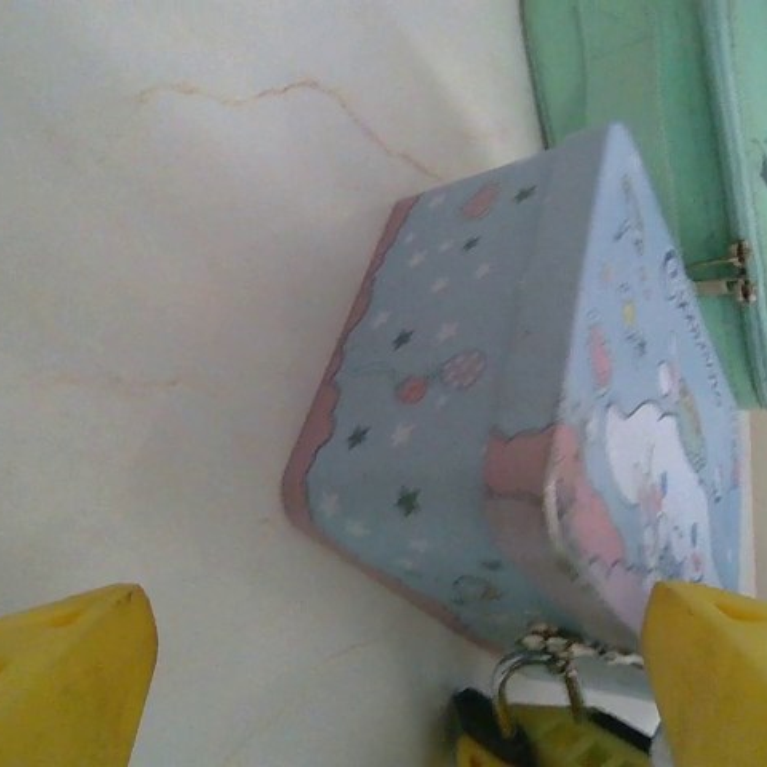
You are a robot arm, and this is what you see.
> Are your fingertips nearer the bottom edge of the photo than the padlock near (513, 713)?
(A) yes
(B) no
B
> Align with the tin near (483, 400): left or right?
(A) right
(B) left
A
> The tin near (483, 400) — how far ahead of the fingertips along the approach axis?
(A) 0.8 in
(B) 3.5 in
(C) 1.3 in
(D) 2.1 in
D
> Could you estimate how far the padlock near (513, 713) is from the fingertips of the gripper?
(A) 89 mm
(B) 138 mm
B
